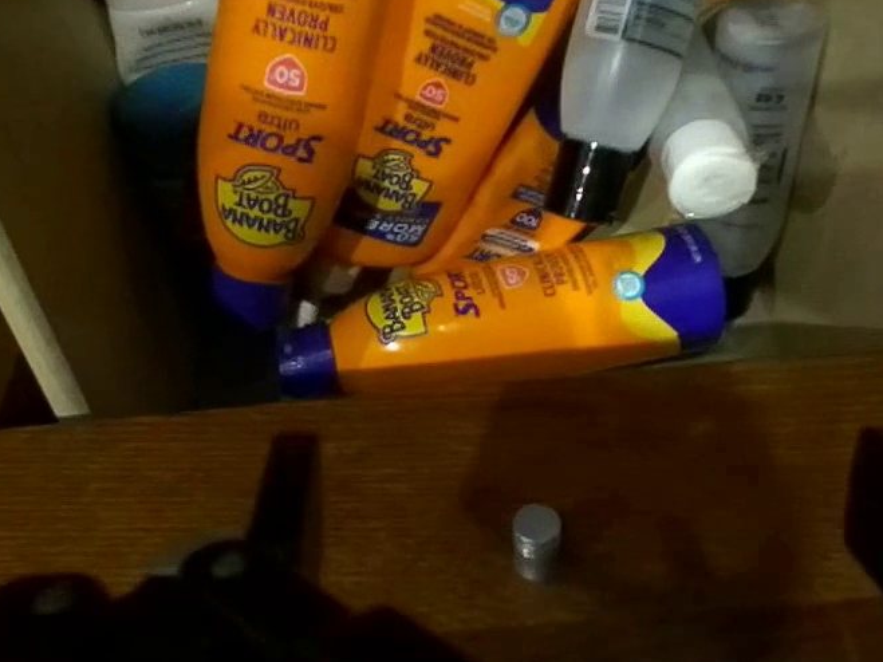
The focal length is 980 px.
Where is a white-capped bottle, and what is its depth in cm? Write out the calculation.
Position in the image: (700, 137)
Opposite edges: (648, 152), (740, 110)
Apparent size = √((740 − 648)² + (152 − 110)²) = 101 px
True size ≈ 3.4 cm
Depth = focal length × true size / apparent size = 980 × 3.4 / 101 = 33.0 cm
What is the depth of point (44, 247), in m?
0.294
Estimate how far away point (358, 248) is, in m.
0.417
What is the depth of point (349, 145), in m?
0.352
